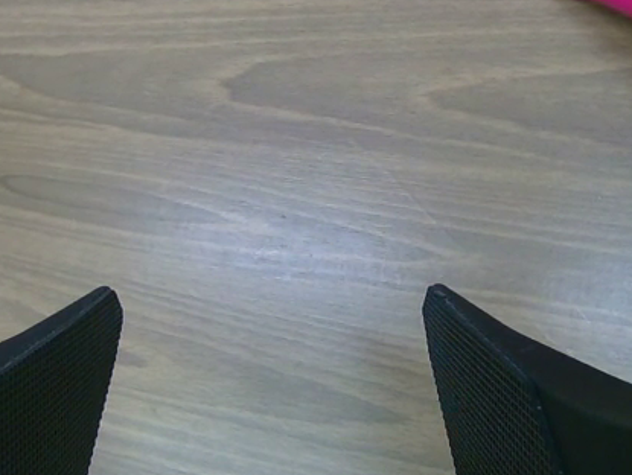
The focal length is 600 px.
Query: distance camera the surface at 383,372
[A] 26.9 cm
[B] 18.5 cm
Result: [A] 26.9 cm
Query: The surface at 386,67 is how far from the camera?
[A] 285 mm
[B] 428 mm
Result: [A] 285 mm
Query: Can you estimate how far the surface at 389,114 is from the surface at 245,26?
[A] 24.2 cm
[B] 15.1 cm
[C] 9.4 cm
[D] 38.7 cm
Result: [C] 9.4 cm
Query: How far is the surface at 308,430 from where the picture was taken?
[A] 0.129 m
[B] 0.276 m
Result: [B] 0.276 m
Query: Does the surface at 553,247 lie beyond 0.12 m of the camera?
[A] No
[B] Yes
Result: [B] Yes
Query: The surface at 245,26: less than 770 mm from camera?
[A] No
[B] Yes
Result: [B] Yes
